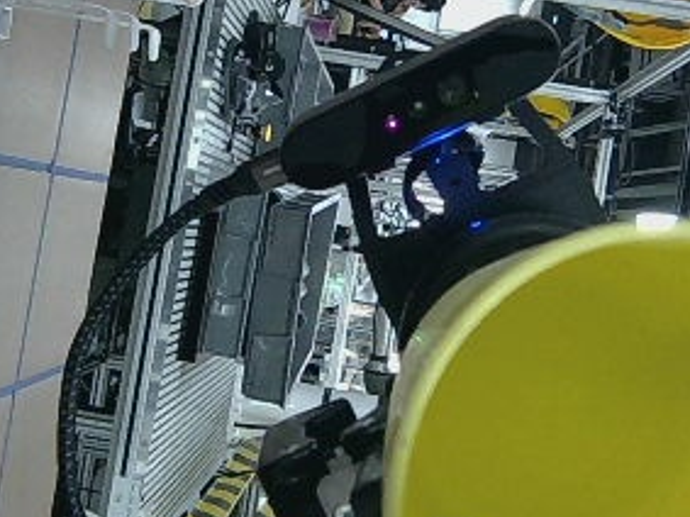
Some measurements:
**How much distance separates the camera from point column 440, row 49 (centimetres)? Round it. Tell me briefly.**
The camera is separated from point column 440, row 49 by 32 cm.

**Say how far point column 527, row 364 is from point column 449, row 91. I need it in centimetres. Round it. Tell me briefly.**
Measured in 3D, the distance from point column 527, row 364 to point column 449, row 91 is 13 cm.

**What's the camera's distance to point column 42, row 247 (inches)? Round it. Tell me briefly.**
The z-distance from the camera to point column 42, row 247 is 48 in.

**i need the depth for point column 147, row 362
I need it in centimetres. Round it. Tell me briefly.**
From where the picture was taken, point column 147, row 362 is about 198 cm away.

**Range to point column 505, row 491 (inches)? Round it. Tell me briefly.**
Point column 505, row 491 has a depth from the camera of 8 in.

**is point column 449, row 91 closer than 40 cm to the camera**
yep

